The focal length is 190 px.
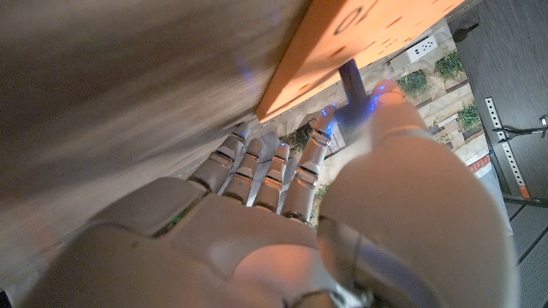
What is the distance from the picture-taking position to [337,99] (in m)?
0.674

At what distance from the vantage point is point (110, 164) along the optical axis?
0.094m

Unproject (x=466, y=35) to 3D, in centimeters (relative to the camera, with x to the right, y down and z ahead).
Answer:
(155.3, -95.3, 156.4)

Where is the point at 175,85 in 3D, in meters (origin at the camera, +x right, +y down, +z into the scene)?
(-0.034, -0.023, 0.062)

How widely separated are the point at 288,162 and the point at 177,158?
457mm

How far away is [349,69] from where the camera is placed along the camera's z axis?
0.138m

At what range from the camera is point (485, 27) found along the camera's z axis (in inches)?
57.74

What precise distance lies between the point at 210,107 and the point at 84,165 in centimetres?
5.6

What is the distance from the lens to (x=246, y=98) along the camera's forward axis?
122 mm

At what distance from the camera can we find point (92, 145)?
0.068 metres

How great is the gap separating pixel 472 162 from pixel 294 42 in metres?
1.099

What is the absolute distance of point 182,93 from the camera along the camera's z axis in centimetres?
7.1

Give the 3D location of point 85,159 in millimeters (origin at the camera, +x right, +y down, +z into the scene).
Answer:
(-75, 0, 74)

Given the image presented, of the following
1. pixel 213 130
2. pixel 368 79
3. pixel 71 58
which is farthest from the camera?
pixel 368 79

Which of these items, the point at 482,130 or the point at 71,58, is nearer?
the point at 71,58

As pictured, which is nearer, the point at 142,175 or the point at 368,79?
the point at 142,175

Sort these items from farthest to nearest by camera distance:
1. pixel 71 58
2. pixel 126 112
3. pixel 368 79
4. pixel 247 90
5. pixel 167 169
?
pixel 368 79
pixel 167 169
pixel 247 90
pixel 126 112
pixel 71 58

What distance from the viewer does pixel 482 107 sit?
168.3 centimetres

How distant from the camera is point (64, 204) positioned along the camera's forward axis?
111mm

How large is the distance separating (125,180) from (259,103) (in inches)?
4.49

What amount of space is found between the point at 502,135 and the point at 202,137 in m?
2.541

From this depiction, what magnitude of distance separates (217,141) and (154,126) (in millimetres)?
131

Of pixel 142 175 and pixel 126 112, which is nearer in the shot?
pixel 126 112
